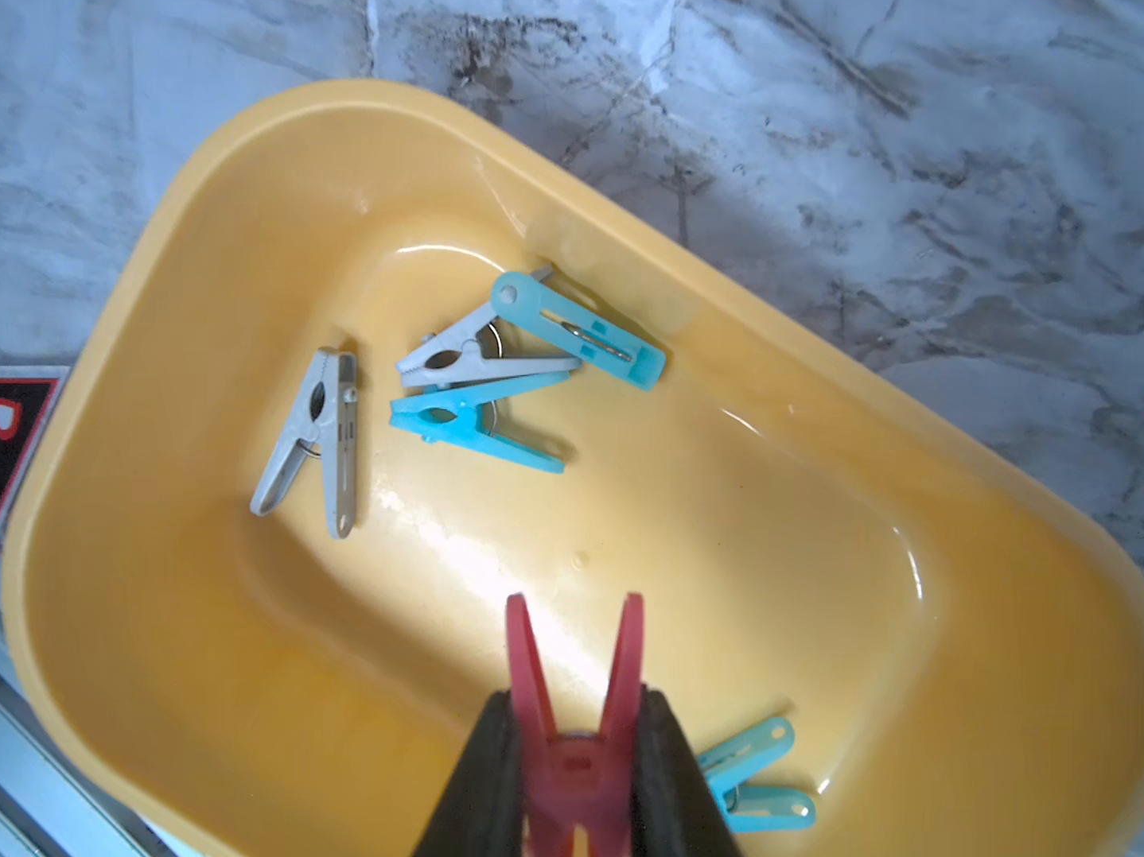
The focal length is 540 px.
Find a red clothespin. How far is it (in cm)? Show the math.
Location: (577, 767)
Opposite edges: (521, 744), (634, 744)
Span in pixels = 634 - 521 = 113 px
Actual span ~ 1.7 cm
Distance from the camera = focal length * actual span / span in pixels = 540 * 1.7 / 113 = 8.1 cm
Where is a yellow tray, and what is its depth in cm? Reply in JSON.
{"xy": [258, 671], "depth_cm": 16.1}
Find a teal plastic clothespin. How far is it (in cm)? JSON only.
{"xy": [757, 807], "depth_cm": 17.9}
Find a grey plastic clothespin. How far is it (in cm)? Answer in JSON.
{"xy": [322, 416], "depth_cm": 16.6}
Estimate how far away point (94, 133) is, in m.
0.18
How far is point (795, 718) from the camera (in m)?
0.18
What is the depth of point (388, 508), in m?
0.18
